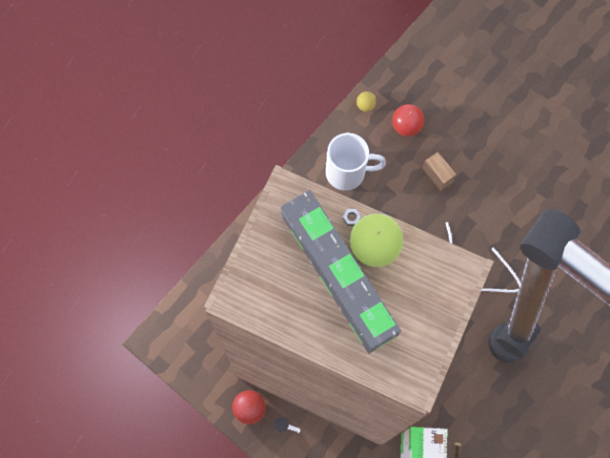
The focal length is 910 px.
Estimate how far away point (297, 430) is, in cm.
167.7
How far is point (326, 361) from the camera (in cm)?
109.7
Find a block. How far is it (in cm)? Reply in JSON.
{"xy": [438, 171], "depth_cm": 178.1}
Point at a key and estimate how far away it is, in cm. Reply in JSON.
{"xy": [284, 425], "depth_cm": 168.0}
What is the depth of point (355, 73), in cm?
284.8
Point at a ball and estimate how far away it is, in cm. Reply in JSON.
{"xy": [366, 101], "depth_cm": 182.7}
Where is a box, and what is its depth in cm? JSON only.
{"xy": [339, 272], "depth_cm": 108.7}
